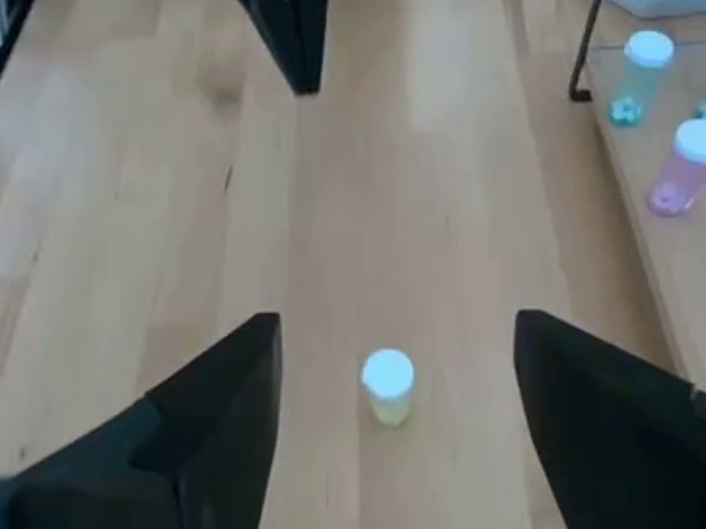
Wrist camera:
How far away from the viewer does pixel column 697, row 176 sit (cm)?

Roughly 35.2 cm from the viewpoint.

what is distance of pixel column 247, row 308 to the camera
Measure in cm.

About 43.1 cm.

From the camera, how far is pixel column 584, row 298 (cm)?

I'd estimate 41.4 cm.

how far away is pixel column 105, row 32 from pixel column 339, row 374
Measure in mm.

It's about 427 mm.

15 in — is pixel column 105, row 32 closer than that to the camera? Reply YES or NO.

NO.

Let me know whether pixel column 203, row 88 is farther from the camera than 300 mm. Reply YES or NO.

YES.

